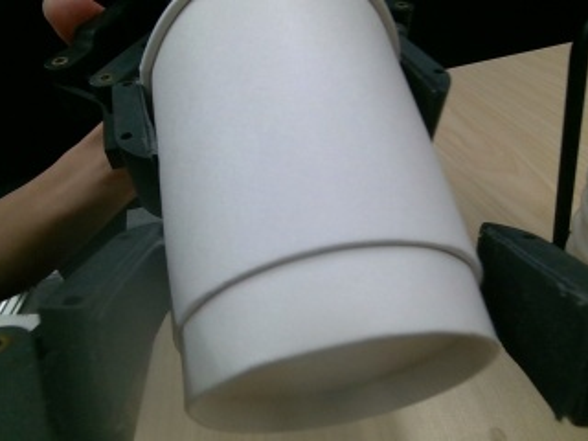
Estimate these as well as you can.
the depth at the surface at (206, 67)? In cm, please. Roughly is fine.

7 centimetres

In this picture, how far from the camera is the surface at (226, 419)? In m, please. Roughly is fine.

0.08 metres

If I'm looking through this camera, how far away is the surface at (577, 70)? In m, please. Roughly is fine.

0.15 metres

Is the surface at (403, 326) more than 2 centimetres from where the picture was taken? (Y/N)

Y

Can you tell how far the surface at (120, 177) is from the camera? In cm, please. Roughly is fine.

26 centimetres

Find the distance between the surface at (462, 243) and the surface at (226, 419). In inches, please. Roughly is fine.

2 inches

